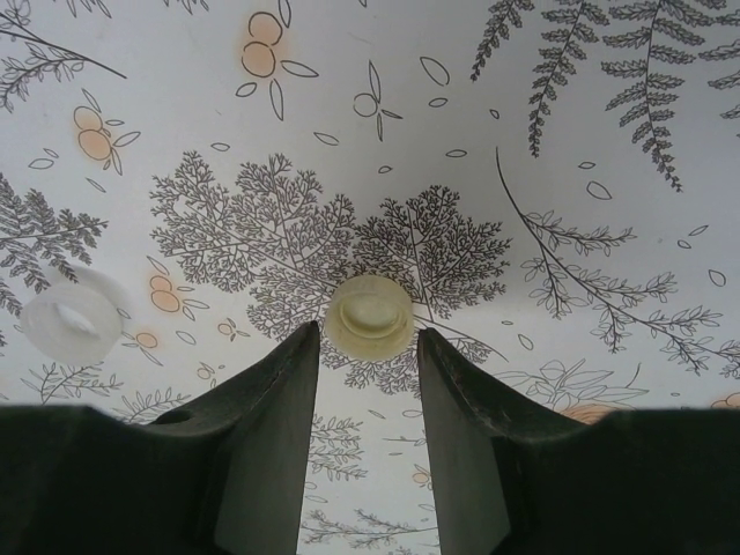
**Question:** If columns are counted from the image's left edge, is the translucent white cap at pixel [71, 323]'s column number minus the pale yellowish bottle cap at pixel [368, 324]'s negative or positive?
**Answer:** Negative

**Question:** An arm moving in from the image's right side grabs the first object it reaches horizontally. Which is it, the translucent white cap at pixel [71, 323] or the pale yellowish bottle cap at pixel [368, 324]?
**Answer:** The pale yellowish bottle cap

